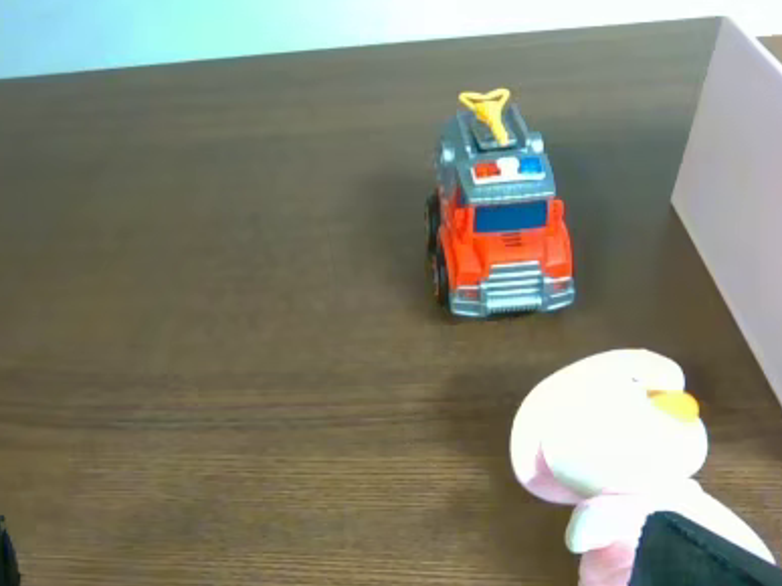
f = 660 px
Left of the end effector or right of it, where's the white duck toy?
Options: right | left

right

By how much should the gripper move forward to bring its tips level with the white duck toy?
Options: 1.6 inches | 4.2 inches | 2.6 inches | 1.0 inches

4.2 inches

